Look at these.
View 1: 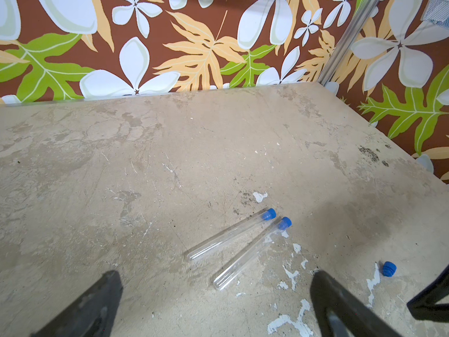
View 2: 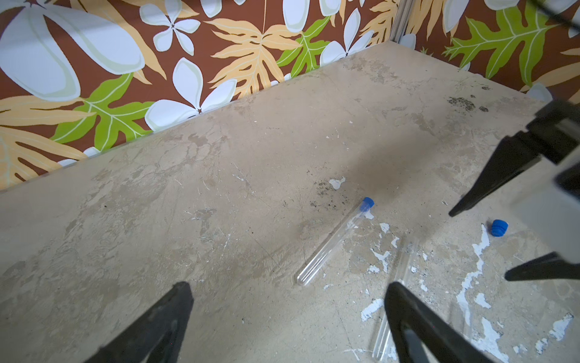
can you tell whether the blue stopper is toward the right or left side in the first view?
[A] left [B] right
B
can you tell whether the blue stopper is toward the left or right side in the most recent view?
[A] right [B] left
A
